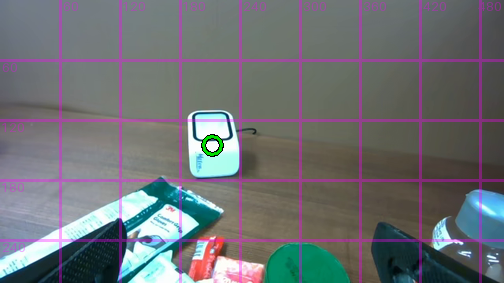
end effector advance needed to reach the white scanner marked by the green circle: 13.0 in
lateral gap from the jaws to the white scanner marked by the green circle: 2.6 in left
